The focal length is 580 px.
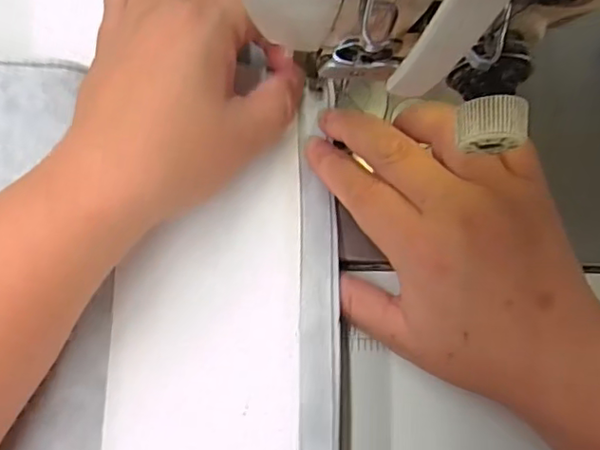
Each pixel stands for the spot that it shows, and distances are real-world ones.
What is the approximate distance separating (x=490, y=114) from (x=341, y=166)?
0.110 m

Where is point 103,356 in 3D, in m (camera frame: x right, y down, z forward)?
(-0.089, 0.059, 0.252)

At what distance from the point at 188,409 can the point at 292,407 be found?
0.153 feet

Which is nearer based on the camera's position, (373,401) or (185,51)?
(185,51)

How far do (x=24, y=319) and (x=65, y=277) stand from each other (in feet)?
0.070

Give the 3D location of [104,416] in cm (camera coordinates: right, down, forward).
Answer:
(-8.6, 8.4, 24.3)

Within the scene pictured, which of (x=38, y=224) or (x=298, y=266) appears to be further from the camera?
(x=298, y=266)

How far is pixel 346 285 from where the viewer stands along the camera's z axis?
271 mm

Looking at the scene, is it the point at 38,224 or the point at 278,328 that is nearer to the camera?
the point at 38,224

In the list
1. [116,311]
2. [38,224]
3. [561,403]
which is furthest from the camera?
[116,311]

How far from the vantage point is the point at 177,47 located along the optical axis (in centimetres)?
24.0

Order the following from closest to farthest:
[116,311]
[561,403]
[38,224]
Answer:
[38,224]
[561,403]
[116,311]

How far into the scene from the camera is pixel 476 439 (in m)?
0.278

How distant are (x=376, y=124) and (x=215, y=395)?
0.461 ft

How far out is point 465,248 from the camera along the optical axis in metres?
0.240

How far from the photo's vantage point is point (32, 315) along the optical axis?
207 mm

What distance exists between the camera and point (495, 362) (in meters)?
0.237

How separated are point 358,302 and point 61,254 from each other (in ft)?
0.425

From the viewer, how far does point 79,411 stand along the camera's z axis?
24.2cm

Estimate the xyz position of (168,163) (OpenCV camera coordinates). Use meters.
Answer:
(-0.052, -0.023, 0.233)

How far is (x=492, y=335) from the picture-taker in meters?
0.236

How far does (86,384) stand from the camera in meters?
0.246

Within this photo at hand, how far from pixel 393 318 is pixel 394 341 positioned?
0.036ft
